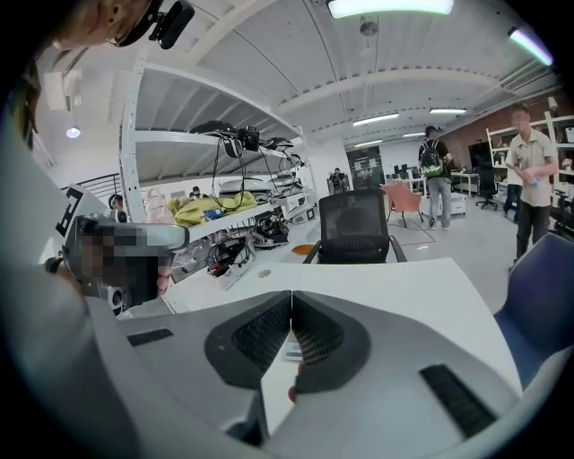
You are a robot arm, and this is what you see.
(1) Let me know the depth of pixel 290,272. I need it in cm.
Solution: around 53.0 centimeters
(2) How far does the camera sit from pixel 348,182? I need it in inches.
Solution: around 192.7 inches
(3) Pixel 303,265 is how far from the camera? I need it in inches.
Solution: around 21.9 inches
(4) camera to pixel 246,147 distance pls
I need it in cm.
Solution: around 73.1 centimeters
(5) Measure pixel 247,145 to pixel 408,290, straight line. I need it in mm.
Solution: around 989 millimeters
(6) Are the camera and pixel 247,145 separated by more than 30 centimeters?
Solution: yes
